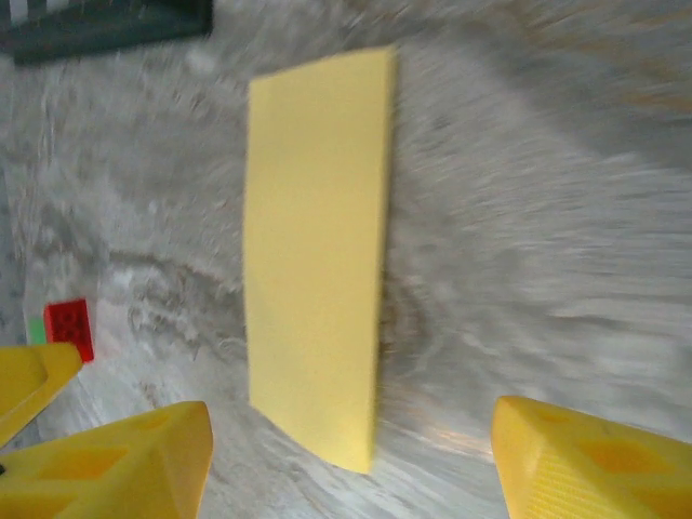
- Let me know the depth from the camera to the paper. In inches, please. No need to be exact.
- Roughly 9 inches.
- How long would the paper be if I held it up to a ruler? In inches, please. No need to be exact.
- Roughly 8 inches.
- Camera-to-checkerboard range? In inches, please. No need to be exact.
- Roughly 10 inches.
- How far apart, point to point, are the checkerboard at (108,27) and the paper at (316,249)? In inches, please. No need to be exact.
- Roughly 8 inches.
